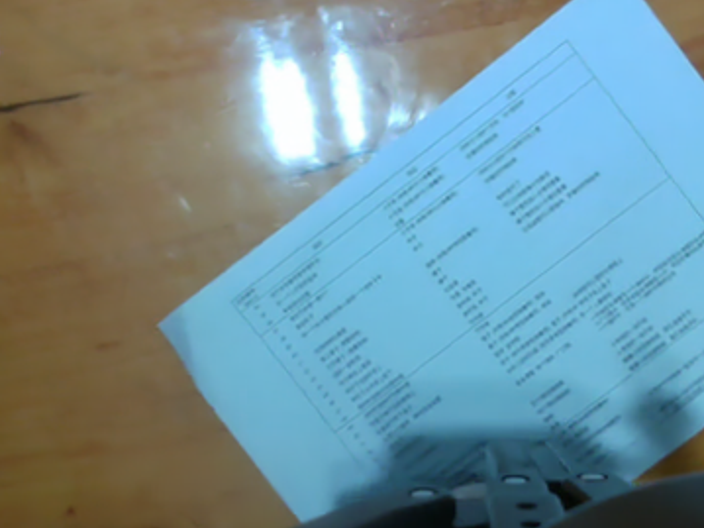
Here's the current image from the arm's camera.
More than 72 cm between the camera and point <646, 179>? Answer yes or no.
no
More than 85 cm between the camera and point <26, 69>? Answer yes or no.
no
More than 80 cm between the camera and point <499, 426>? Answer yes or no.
no
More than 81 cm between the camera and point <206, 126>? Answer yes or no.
no
